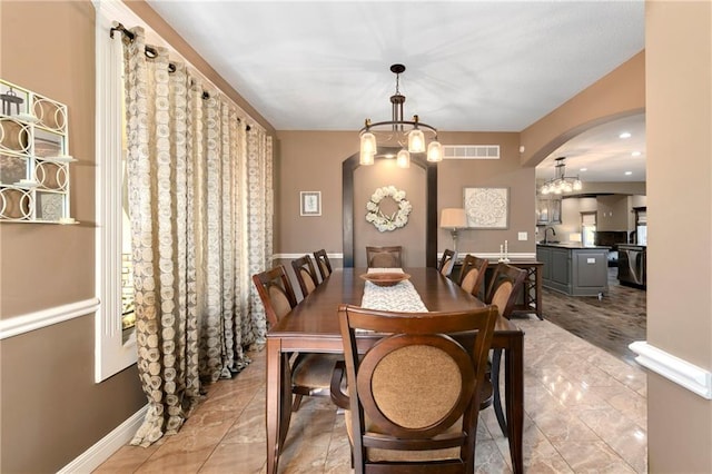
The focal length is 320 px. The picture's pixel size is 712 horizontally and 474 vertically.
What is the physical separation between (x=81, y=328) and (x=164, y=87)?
4.81 ft

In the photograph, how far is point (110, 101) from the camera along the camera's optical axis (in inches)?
68.3

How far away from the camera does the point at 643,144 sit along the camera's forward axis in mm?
5191

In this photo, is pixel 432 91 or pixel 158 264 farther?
pixel 432 91

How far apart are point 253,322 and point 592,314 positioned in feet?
16.0

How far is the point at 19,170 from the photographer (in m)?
1.29

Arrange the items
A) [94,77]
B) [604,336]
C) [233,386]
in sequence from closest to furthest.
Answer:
[94,77] < [233,386] < [604,336]

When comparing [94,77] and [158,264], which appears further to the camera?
[158,264]

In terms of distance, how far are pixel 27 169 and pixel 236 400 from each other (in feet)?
6.20

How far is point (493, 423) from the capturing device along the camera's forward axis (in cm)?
209

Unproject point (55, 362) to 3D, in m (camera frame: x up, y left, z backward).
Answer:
(-0.57, 1.38, -1.46)

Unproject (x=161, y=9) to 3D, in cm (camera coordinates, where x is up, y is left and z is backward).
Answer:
(149, 127, -208)

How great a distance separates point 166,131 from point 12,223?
0.96 m

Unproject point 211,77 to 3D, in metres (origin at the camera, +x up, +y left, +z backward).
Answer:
(1.41, 1.28, -2.83)

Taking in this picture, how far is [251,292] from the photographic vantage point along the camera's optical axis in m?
3.45

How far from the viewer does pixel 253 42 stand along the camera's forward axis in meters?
2.44

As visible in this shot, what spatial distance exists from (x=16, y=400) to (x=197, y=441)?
36.7 inches

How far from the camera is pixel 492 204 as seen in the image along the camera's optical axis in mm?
4715

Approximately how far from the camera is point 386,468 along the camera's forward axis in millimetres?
1148

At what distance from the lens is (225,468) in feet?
5.55

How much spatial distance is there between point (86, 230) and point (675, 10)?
2485mm

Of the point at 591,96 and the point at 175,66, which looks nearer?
the point at 175,66

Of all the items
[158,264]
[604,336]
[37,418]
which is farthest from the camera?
[604,336]
